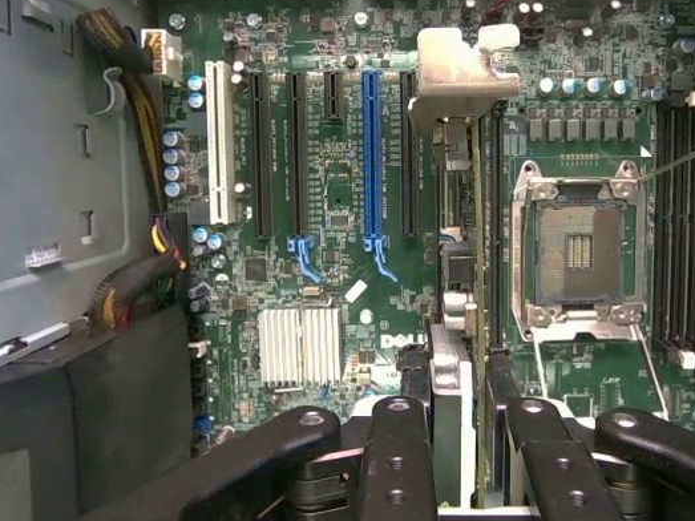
The span of the open CPU socket from edge to edge is 0.08 metres.
The range from the camera to the motherboard is 0.29 metres.
In camera coordinates, the open CPU socket has a depth of 0.29 metres.
